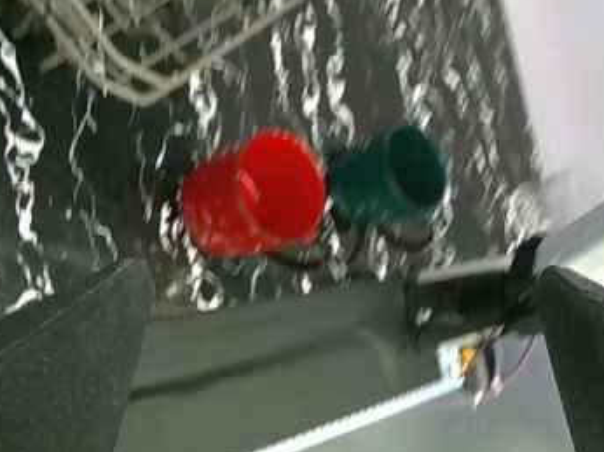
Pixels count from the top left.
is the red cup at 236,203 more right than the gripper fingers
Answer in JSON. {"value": false}
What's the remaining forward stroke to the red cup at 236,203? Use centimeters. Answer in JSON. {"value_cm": 22.8}
